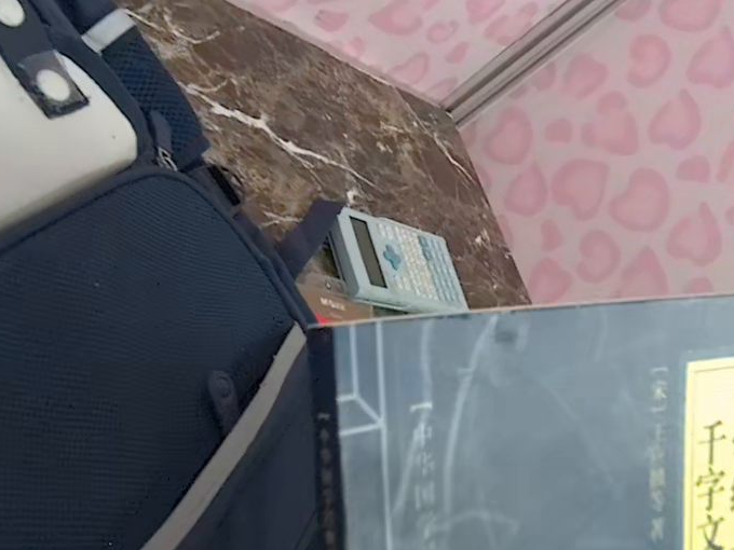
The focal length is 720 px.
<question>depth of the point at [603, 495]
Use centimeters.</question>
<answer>14.6 centimeters</answer>
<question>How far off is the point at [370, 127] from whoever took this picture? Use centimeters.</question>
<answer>72.5 centimeters</answer>
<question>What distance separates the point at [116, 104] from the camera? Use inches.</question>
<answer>14.3 inches</answer>
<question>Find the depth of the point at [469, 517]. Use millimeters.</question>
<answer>133 millimeters</answer>
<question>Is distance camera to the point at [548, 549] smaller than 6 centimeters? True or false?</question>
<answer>false</answer>
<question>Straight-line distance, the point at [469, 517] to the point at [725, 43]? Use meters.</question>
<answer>0.809 meters</answer>
